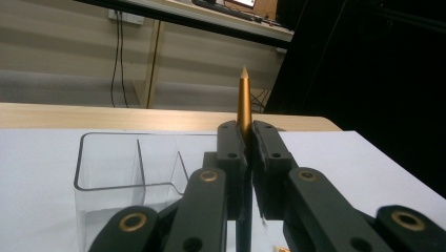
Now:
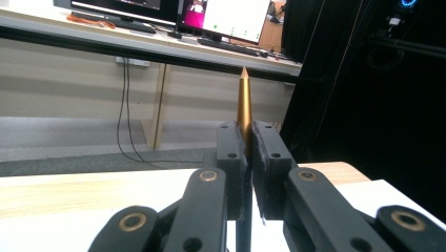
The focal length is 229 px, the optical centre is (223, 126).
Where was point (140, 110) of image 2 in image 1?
[133, 70]
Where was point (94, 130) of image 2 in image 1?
[86, 89]
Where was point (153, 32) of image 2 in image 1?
out of view
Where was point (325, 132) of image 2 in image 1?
[312, 100]
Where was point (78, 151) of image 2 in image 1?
hidden
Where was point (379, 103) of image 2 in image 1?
[364, 72]
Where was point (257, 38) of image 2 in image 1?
[252, 2]
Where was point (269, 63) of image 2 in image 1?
[263, 28]
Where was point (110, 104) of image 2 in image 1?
[104, 62]
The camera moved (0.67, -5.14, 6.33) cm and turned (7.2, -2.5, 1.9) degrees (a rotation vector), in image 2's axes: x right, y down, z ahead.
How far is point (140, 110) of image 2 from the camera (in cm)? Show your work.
Same point in image 1: (133, 70)
Lens distortion: small
With the camera's turn undone = (133, 70) rotated by (-7.2, 2.5, -1.9) degrees = (145, 103)
Disparity in y = 103 - 110 = -7 px, too small to triangulate
Depth ≈ 139.3 cm
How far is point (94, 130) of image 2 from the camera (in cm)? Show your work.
Same point in image 1: (86, 89)
Lens distortion: small
With the camera's turn undone = (86, 89) rotated by (-7.2, 2.5, -1.9) degrees = (100, 123)
Disparity in y = 123 - 130 = -7 px, too small to triangulate
Depth ≈ 154.8 cm
